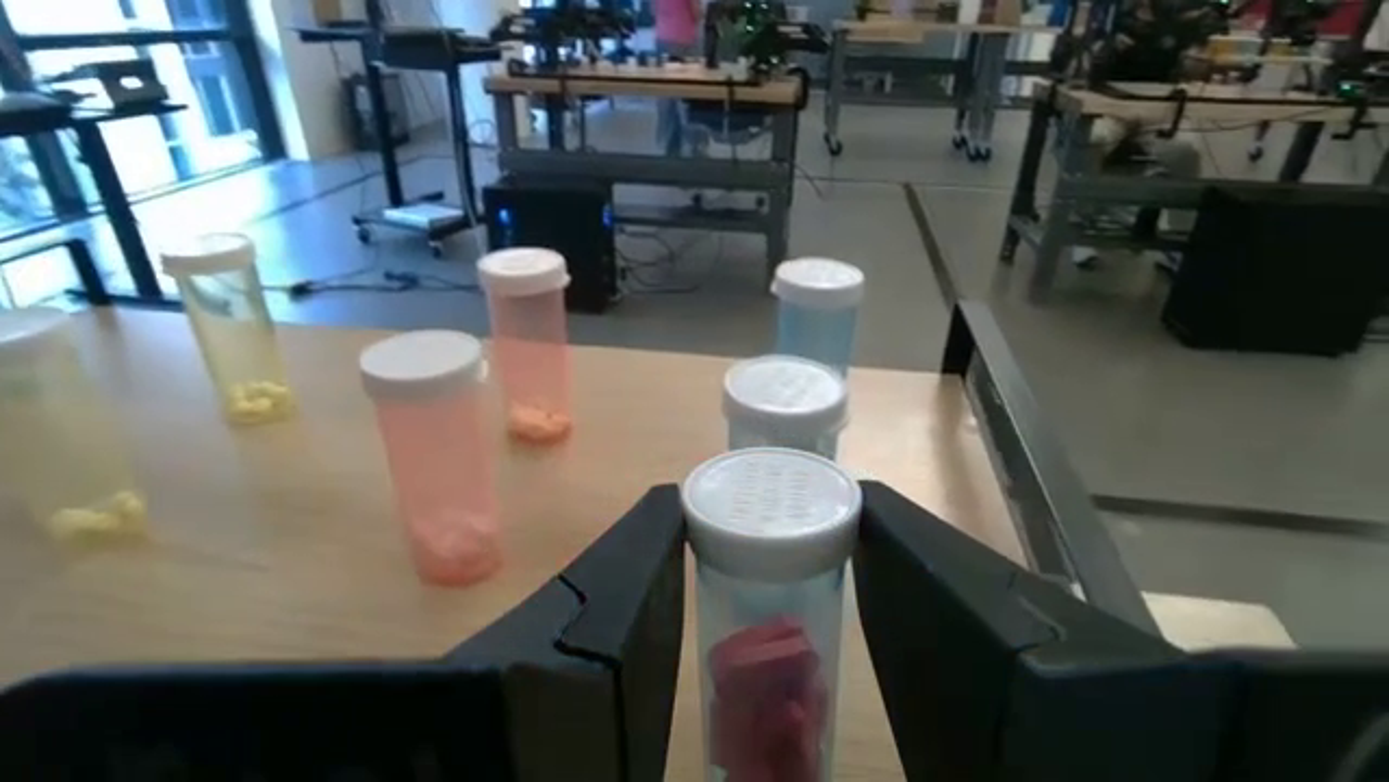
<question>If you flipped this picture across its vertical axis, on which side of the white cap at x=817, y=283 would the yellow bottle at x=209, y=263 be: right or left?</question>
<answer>right</answer>
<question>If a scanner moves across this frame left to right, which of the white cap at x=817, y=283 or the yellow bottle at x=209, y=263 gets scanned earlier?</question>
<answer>the yellow bottle</answer>
